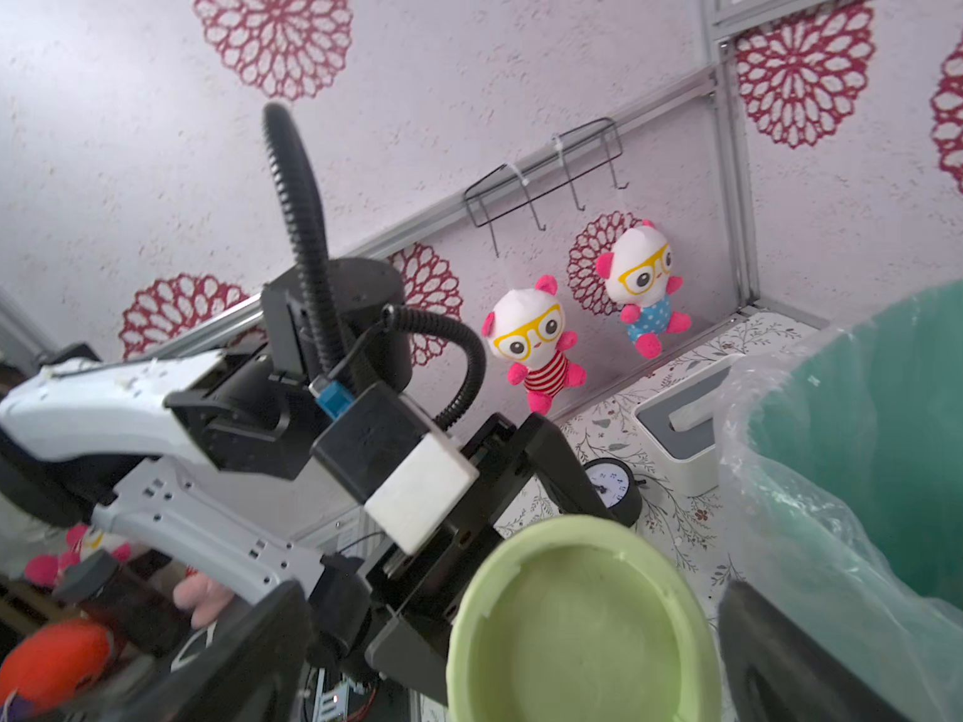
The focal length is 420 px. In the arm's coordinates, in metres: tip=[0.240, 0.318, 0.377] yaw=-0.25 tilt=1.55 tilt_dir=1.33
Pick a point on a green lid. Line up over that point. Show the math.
Green lid: at (584, 665)
Going straight down, the gripper lands at: (582, 713)
Error right in the image ≈ 0.003 m
Error up in the image ≈ 0.009 m
Image right, in the arm's axes = (cos(yaw), sin(yaw)) = (cos(-0.25), sin(-0.25)) = (0.969, -0.247)
Image up, in the arm's axes = (-sin(yaw), cos(yaw)) = (0.247, 0.969)
Move = error right × image right + error up × image up = 0.003 × (0.969, -0.247) + 0.009 × (0.247, 0.969) = (0.005, 0.008) m
Target = tip + move = (0.240, 0.318) + (0.005, 0.008) = (0.245, 0.326) m
Distance to move = √(0.005² + 0.008²) = 0.009 m
Lined up before moving (within 0.02 m)? 0.009 < 0.02, so yes
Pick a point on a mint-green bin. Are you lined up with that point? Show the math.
Mint-green bin: at (919, 445)
Going straight down, the gripper lands at: (582, 713)
Error right in the image ≈ 0.223 m
Error up in the image ≈ 0.179 m
Image right, in the arm's axes = (cos(yaw), sin(yaw)) = (cos(-0.25), sin(-0.25)) = (0.969, -0.247)
Image up, in the arm's axes = (-sin(yaw), cos(yaw)) = (0.247, 0.969)
Move = error right × image right + error up × image up = 0.223 × (0.969, -0.247) + 0.179 × (0.247, 0.969) = (0.260, 0.118) m
Target = tip + move = (0.240, 0.318) + (0.260, 0.118) = (0.500, 0.436) m
Distance to move = √(0.260² + 0.118²) = 0.286 m
Lined up (within 0.02 m)? 0.286 ≥ 0.02, so no
